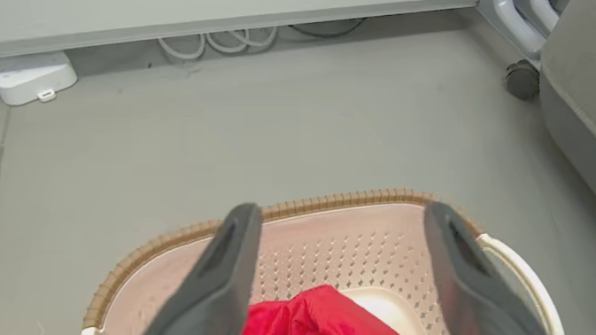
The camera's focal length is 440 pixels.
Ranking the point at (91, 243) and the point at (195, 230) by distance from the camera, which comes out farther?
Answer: the point at (91, 243)
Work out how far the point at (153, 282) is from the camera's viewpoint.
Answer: 32.0 cm
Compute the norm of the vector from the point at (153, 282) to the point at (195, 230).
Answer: 4.9 cm
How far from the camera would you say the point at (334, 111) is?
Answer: 62.3 cm
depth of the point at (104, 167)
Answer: 54.2 cm
